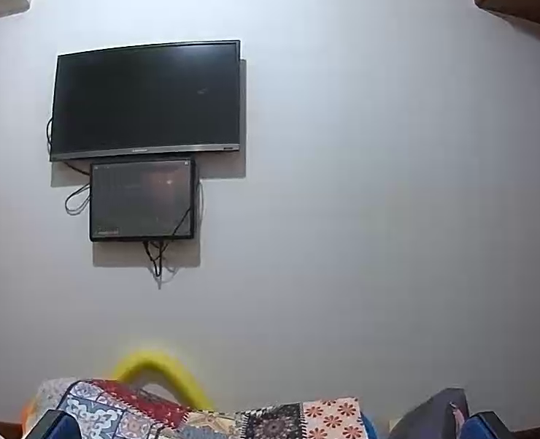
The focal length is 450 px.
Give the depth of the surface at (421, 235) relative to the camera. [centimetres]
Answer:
170
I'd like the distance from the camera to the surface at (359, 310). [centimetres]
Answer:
167
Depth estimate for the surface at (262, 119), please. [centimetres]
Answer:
169
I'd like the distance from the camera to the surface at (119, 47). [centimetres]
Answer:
161
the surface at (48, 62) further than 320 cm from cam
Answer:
No.
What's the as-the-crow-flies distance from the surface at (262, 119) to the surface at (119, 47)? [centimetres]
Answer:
63
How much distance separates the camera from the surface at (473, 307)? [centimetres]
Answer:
171
